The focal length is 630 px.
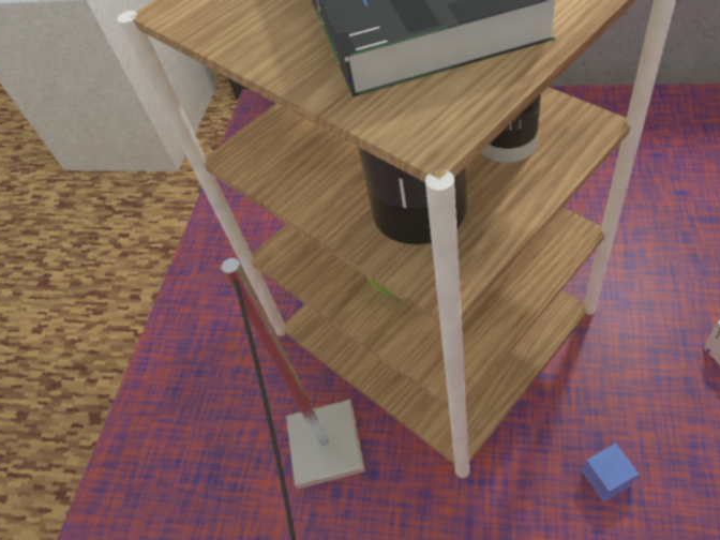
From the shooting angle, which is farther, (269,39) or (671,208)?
(671,208)

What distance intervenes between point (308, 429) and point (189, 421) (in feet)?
0.484

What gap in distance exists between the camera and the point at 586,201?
0.844 meters

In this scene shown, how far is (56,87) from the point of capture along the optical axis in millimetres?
2086

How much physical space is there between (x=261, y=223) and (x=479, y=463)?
0.456m

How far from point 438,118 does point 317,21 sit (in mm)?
130

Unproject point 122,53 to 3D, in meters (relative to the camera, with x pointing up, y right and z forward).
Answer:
(0.660, -0.720, 1.971)

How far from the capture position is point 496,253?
1.503ft

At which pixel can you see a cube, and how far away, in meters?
[610,473], 0.596 meters

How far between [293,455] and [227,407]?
111mm

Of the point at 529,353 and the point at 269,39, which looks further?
the point at 529,353

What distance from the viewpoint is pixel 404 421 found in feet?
2.266

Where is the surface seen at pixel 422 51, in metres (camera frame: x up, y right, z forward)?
(0.123, 0.036, 0.357)

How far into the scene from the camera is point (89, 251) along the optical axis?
215.3 centimetres

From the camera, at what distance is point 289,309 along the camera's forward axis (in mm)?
815

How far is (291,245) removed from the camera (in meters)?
0.681

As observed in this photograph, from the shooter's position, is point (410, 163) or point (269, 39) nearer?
point (410, 163)

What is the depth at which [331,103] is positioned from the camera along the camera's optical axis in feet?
1.200
